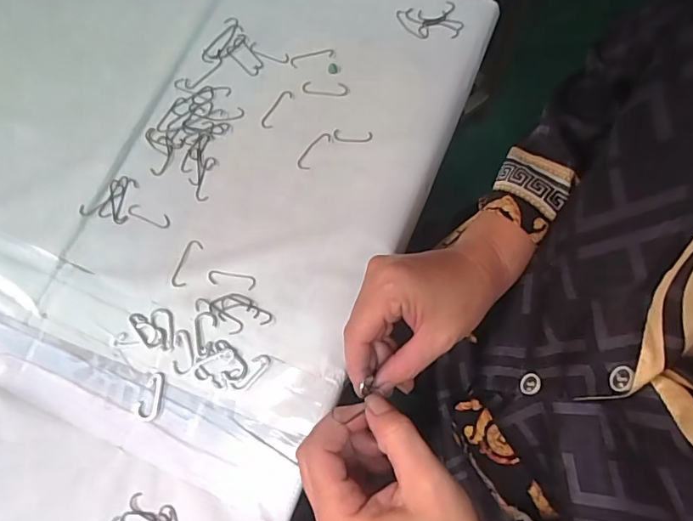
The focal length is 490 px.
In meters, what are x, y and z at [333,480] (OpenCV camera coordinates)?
(-0.007, 0.111, 0.249)

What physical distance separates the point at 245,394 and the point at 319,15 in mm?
359

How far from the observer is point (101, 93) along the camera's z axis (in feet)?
1.488

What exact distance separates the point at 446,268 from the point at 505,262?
0.045 meters

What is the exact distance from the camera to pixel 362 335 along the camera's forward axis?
0.288 m

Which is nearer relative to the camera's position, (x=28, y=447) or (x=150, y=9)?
(x=28, y=447)

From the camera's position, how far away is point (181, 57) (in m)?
0.469

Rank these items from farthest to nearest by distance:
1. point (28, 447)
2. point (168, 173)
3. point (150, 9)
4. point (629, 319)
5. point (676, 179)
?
1. point (150, 9)
2. point (168, 173)
3. point (28, 447)
4. point (629, 319)
5. point (676, 179)

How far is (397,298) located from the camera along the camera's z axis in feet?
0.926

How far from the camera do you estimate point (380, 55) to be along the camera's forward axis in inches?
18.08

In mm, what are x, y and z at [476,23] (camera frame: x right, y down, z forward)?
(126, -230, 478)

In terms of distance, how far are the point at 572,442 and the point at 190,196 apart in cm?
34.3

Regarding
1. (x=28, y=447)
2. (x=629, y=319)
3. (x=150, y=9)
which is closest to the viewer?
(x=629, y=319)

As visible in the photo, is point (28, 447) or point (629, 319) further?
point (28, 447)

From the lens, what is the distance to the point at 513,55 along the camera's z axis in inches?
59.94

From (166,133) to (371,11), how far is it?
0.230 metres

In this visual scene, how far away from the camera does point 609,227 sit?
0.234 m

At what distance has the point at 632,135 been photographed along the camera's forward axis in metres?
0.217

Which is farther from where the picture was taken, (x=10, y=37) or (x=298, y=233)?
(x=10, y=37)

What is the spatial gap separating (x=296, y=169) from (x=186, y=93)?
0.131 metres

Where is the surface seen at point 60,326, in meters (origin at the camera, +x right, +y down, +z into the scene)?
(-0.232, 0.054, 0.398)

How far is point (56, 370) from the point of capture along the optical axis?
0.388m

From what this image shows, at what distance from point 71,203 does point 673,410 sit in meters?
0.452
